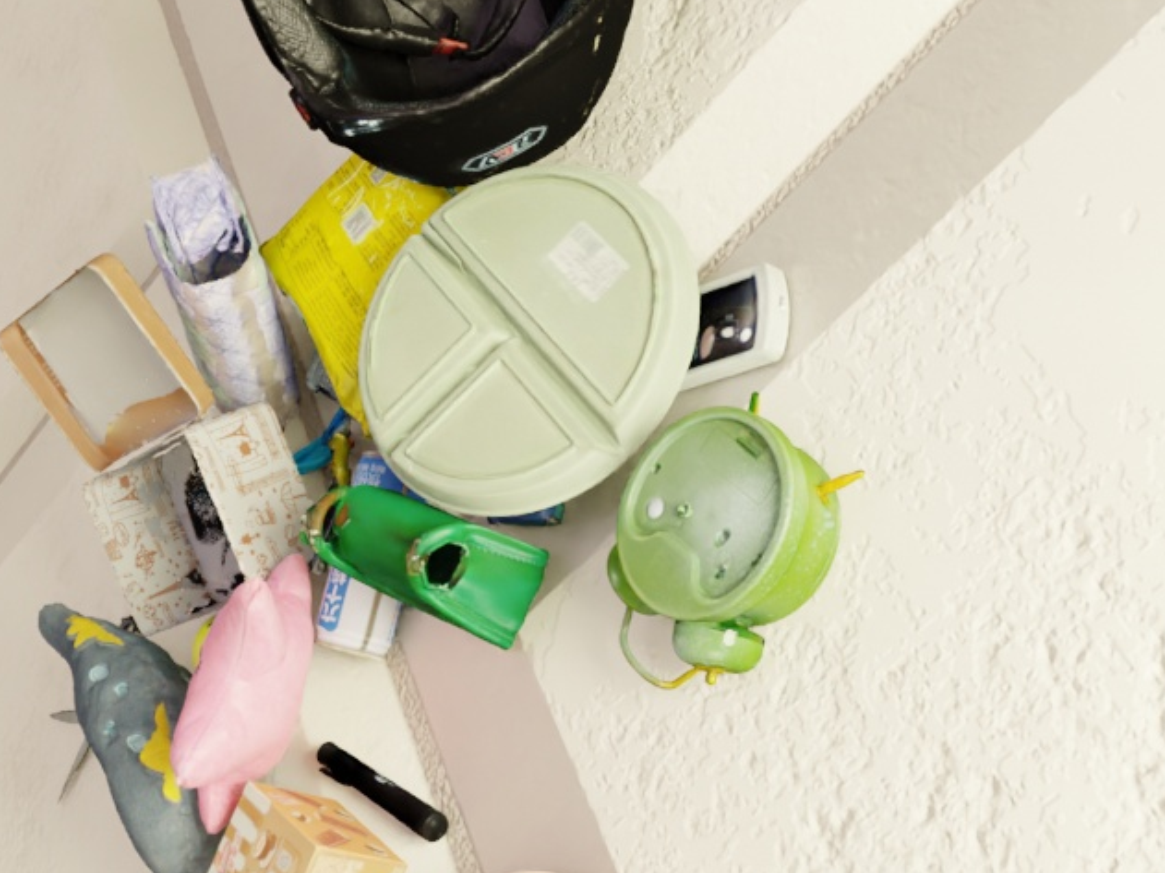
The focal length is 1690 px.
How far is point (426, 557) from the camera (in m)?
1.01
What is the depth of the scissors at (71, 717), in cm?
140.4
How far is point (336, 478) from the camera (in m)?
1.16
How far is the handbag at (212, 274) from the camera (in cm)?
125.5
